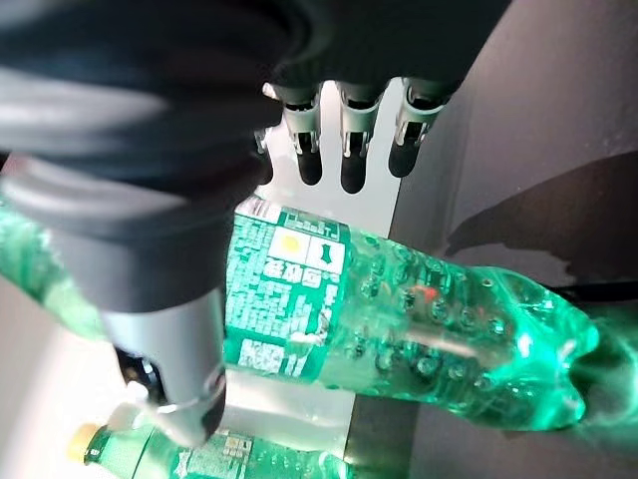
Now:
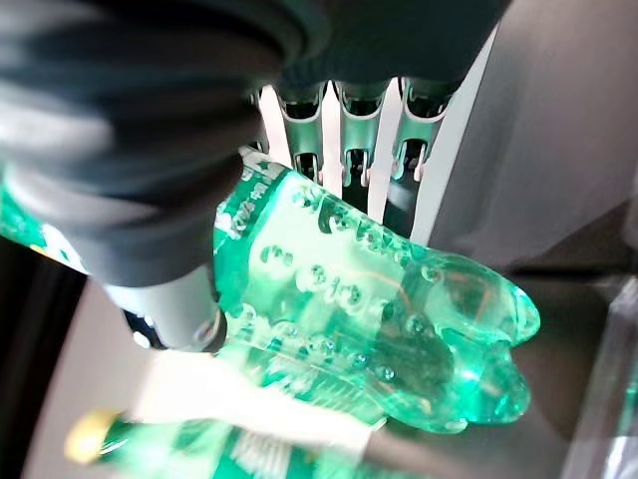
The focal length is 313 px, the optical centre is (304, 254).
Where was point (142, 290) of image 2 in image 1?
on the gripper
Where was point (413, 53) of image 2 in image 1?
on the gripper
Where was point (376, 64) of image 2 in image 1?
on the gripper
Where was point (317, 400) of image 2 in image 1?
out of view
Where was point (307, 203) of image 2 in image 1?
moved
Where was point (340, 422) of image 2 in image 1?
out of view
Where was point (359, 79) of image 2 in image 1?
on the gripper
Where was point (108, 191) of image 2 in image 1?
on the gripper
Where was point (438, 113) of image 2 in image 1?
on the gripper
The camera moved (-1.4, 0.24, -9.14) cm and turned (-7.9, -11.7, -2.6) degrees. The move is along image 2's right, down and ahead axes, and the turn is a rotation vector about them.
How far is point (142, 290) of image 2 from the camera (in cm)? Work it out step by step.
In image 1: it moves with the camera, so can't triangulate
Depth ≈ 6.9 cm
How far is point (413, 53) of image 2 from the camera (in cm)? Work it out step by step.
In image 1: it moves with the camera, so can't triangulate
Depth ≈ 7.1 cm
